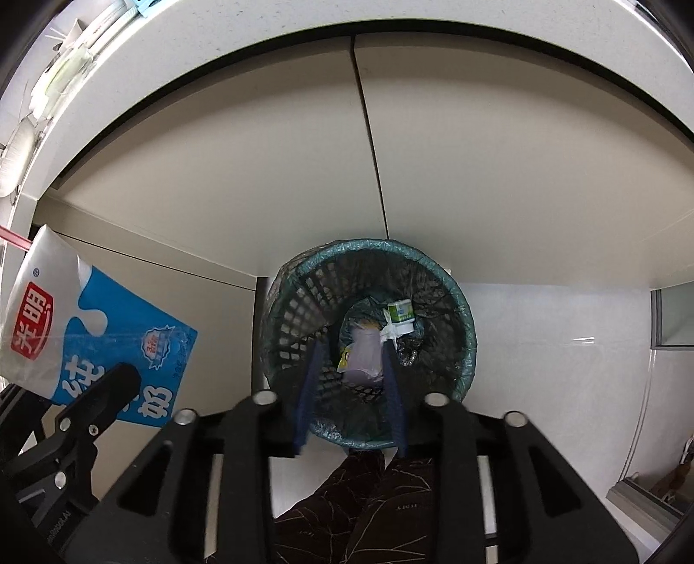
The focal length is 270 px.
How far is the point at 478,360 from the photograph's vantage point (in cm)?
74.3

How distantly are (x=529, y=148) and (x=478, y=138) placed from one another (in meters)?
0.040

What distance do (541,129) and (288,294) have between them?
1.088 ft

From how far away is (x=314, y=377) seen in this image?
99 mm

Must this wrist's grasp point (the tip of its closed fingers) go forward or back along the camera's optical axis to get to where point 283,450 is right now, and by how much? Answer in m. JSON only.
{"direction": "back", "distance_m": 0.064}

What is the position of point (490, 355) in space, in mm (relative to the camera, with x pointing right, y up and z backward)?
(429, -230, -737)

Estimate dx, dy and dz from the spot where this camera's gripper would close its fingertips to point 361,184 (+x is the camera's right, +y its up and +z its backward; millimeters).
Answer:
(6, 123, -97)

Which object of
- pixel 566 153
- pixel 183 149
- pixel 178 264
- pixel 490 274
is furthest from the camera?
pixel 490 274

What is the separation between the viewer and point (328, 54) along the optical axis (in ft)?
0.304

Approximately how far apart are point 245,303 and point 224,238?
39.3 centimetres

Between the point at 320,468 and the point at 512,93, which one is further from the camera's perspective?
the point at 320,468

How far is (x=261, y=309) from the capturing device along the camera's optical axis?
886 millimetres

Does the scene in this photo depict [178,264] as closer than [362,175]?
No

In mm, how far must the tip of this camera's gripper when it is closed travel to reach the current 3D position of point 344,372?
414

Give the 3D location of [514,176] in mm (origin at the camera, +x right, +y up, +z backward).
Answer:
(129, 85, -174)

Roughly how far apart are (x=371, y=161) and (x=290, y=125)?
2.67 inches

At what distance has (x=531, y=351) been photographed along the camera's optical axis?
710 mm

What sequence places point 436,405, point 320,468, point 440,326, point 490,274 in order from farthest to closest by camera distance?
point 320,468 > point 490,274 > point 440,326 > point 436,405

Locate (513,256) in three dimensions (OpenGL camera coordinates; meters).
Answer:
(0.263, 0.042, -0.383)

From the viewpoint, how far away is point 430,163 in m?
0.182

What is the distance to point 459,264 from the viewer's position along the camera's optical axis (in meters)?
0.479

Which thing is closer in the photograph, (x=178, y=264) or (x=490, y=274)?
(x=178, y=264)

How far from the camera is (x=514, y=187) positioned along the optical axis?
189mm

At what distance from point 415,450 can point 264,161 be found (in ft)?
0.694

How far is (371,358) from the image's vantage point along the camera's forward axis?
0.508 metres

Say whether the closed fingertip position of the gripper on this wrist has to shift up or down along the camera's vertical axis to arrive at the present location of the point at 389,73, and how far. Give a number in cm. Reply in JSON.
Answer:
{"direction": "up", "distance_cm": 14.1}

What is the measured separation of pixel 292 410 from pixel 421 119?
0.162 metres
